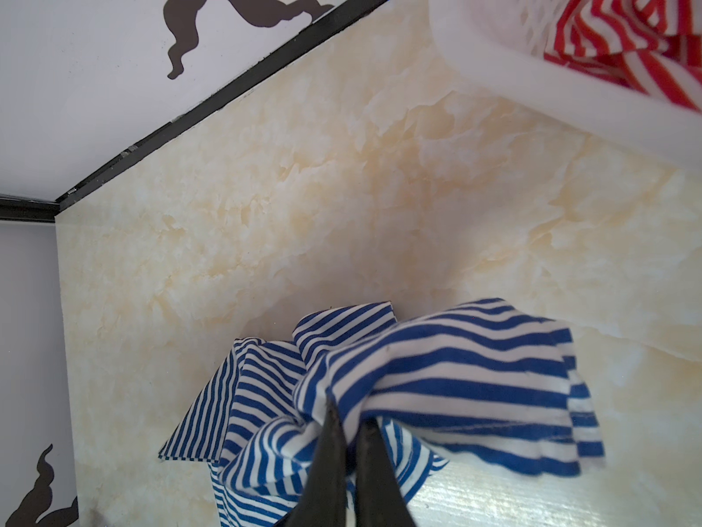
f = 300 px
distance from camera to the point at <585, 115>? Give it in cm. 9.4
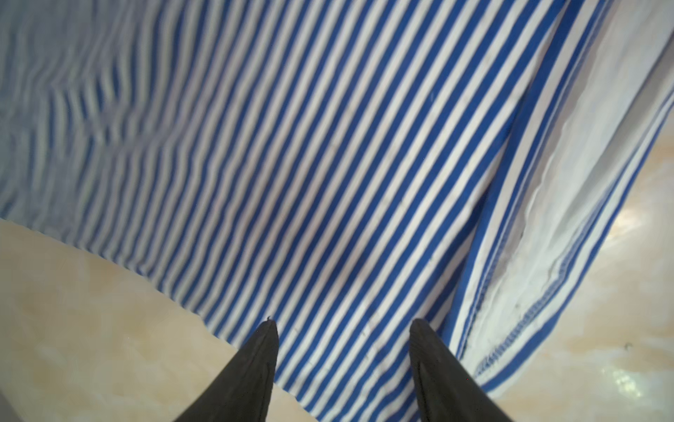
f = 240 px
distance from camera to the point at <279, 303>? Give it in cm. 14.6
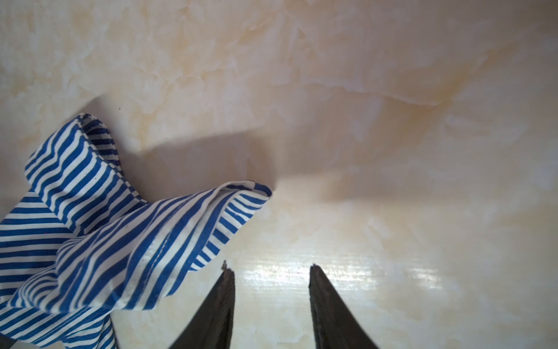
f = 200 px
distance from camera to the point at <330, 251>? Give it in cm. 13.2
